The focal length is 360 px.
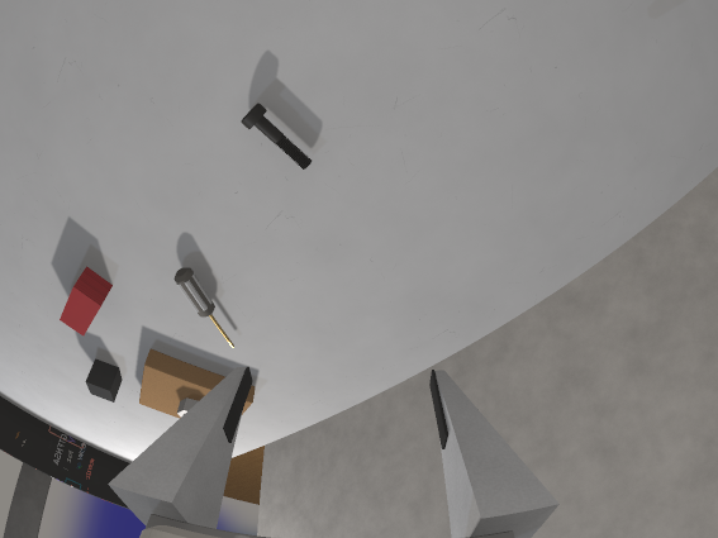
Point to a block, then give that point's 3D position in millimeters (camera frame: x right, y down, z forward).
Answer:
[85,300], at (-244, 29, 257)

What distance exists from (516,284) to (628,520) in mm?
397

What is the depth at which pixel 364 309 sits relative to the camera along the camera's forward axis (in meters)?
0.31

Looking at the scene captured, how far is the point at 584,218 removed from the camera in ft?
0.81

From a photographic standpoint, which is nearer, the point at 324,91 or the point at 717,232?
the point at 324,91

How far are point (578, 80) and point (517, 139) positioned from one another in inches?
2.31

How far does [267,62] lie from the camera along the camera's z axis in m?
0.17

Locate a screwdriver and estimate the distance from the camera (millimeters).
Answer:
(198, 296), 271 millimeters

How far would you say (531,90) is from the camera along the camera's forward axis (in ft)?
0.60

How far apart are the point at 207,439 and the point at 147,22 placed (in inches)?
8.36

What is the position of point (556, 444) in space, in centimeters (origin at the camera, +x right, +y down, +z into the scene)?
(30.6, 27.4, 45.6)

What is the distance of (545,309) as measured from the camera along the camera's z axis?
606 mm

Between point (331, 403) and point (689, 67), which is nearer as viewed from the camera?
point (689, 67)

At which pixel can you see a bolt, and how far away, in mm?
(274, 134), 191 mm

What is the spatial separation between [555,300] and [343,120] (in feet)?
1.85

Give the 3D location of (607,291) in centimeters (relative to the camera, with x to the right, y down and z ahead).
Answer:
(42.8, 4.0, 52.0)

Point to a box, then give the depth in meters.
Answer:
[176, 384], 0.354 meters

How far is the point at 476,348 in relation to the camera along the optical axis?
0.68 m

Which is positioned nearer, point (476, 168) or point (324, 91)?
point (324, 91)

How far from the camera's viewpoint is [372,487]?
2.200 ft

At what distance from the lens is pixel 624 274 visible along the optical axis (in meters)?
0.51
